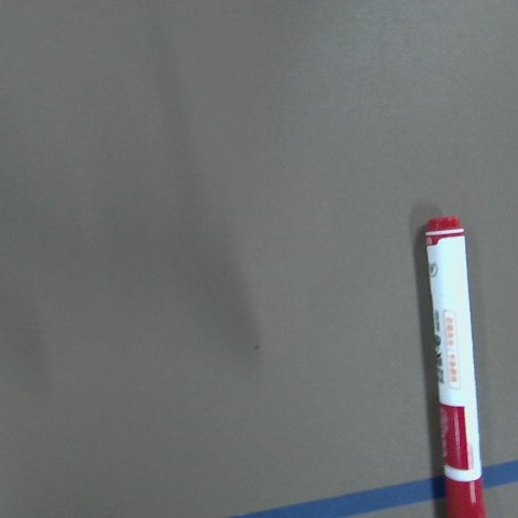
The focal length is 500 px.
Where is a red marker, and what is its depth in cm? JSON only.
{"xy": [446, 254], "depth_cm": 21.1}
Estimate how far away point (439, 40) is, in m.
0.222
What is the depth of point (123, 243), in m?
0.213
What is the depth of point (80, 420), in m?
0.213
